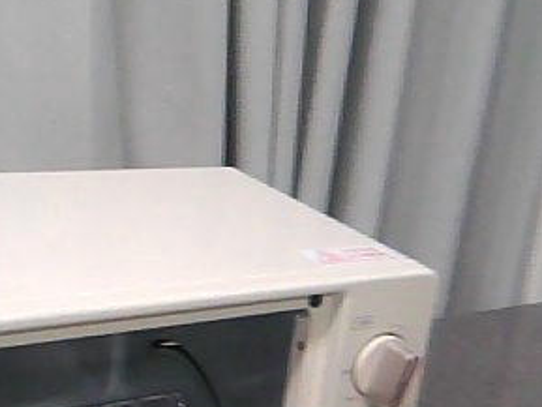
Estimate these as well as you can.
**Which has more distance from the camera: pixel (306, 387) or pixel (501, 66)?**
Pixel (501, 66), by depth.

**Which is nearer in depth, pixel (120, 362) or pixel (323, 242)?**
Going with pixel (323, 242).

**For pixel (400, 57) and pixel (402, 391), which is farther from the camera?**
Pixel (400, 57) sits farther back.

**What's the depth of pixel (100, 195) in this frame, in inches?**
20.9 in, roughly.

